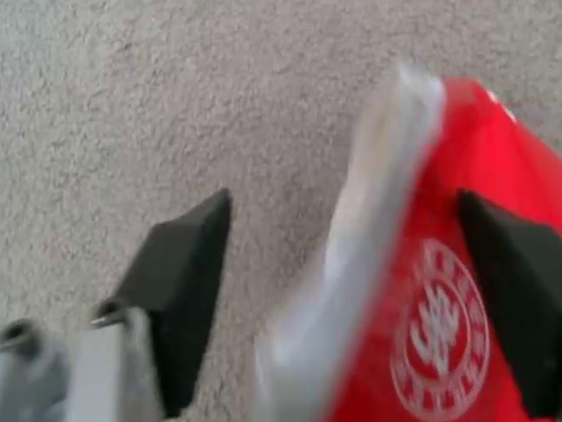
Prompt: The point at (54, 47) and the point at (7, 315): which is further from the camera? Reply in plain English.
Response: Given the point at (54, 47) and the point at (7, 315), the farther one from the lens is the point at (54, 47).

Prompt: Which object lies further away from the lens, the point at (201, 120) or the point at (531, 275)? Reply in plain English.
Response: When the point at (201, 120) and the point at (531, 275) are compared by camera distance, the farther is the point at (201, 120).

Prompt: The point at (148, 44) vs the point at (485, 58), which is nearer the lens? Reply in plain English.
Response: Of the two, the point at (148, 44) and the point at (485, 58), the one nearest the camera is the point at (485, 58).

